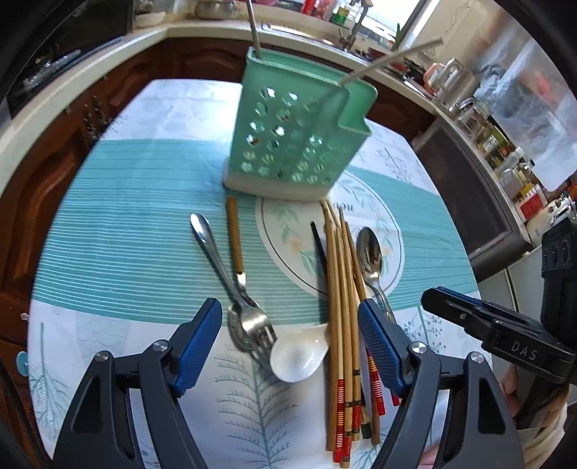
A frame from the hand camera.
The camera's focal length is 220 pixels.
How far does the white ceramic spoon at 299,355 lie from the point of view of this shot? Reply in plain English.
The distance between the camera and the white ceramic spoon at 299,355 comes out to 164 mm.
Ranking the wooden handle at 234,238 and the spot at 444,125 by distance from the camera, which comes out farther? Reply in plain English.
Of the wooden handle at 234,238 and the spot at 444,125, the one with the larger depth is the spot at 444,125.
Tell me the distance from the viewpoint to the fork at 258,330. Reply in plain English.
From where the picture was taken, the fork at 258,330 is about 157 mm away.
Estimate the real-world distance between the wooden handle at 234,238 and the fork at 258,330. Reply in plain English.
In the real scene, the wooden handle at 234,238 and the fork at 258,330 are separated by 83 mm, point to point.
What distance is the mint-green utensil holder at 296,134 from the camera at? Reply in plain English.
The estimated depth of the mint-green utensil holder at 296,134 from the camera is 172 mm.
